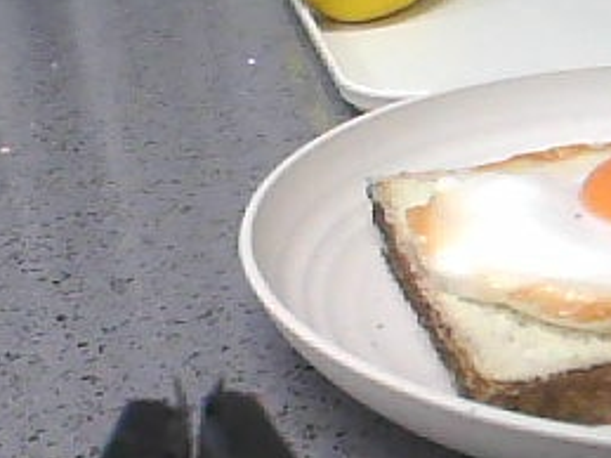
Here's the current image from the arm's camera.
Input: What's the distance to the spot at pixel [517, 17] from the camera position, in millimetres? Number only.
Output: 509
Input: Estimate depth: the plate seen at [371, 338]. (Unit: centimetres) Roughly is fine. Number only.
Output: 29
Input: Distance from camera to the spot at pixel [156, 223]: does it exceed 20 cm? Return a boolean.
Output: True
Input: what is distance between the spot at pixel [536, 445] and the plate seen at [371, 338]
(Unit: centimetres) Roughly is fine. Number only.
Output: 8
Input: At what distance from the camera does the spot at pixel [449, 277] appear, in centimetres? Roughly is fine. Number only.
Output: 27
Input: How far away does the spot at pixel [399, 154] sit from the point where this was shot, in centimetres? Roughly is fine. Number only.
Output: 36
